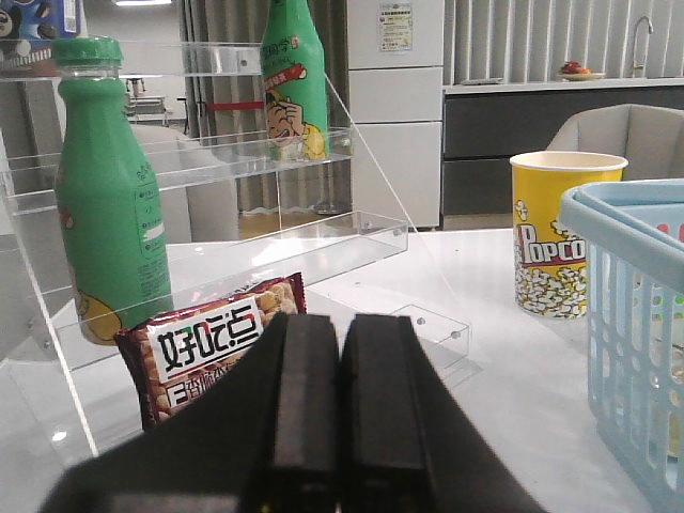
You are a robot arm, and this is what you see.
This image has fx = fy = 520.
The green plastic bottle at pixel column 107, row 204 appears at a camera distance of 35 centimetres.
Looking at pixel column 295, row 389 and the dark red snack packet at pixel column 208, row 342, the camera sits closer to pixel column 295, row 389.
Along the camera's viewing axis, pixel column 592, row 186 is 41 centimetres out.
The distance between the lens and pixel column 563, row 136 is 168 centimetres.
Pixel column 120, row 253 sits 36 centimetres from the camera.
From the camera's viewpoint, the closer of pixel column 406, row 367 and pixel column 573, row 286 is pixel column 406, row 367.
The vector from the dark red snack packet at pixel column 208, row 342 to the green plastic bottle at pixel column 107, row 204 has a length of 11 centimetres.
